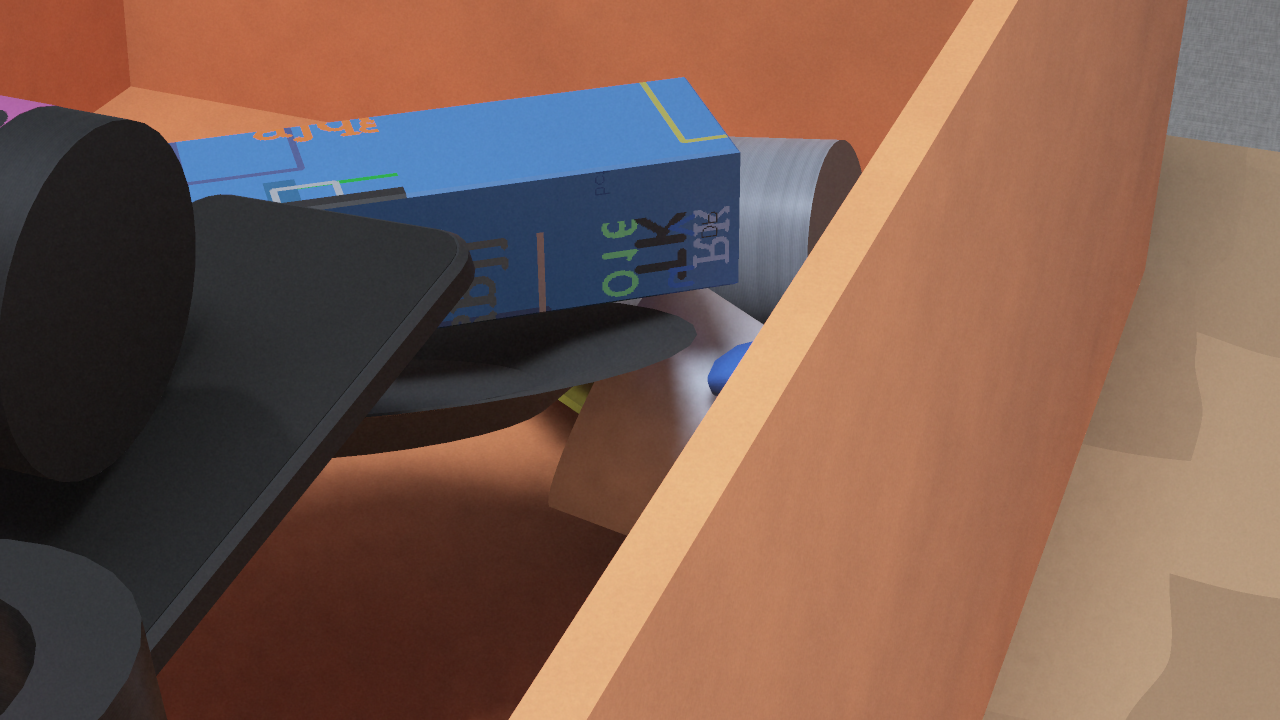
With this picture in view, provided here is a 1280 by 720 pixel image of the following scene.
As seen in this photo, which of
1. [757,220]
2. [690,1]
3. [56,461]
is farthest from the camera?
[690,1]

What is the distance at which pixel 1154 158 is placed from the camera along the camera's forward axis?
29.22 inches

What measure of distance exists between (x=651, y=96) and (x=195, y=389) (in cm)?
16.4

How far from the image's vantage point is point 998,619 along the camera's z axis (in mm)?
569

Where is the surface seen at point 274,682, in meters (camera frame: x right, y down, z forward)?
(-0.092, 0.081, 0.579)

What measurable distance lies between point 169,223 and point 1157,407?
380 mm

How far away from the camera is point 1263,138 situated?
2.500 meters

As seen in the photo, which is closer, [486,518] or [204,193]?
[204,193]

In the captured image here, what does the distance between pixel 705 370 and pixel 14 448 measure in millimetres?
216

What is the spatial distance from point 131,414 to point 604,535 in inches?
9.05

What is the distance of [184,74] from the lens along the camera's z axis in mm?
884

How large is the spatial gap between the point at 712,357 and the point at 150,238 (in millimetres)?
186

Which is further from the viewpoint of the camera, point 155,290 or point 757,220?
point 757,220

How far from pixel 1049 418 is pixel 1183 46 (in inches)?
87.84

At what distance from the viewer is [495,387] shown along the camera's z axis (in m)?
0.532

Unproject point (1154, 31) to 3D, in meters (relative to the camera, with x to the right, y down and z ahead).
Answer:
(0.147, -0.094, 0.657)

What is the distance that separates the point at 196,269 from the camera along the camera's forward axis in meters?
0.471

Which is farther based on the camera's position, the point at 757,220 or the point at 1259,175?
the point at 1259,175

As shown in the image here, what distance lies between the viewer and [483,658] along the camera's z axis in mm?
590

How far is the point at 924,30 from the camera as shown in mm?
773

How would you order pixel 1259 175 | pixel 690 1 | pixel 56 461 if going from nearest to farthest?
pixel 56 461, pixel 690 1, pixel 1259 175

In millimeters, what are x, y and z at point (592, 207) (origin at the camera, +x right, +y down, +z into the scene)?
(-11, -35, 532)

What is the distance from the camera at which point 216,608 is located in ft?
1.984
